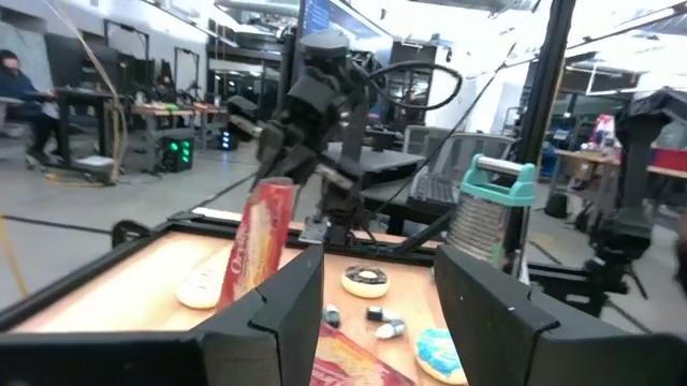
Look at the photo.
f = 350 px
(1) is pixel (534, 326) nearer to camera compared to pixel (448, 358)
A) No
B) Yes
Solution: B
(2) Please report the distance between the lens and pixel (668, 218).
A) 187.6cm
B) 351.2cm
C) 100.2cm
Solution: B
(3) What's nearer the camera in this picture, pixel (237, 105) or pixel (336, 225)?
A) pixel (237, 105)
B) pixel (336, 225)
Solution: A
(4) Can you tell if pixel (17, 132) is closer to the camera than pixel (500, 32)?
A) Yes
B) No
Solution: A
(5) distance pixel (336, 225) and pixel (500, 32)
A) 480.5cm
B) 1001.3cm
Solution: A
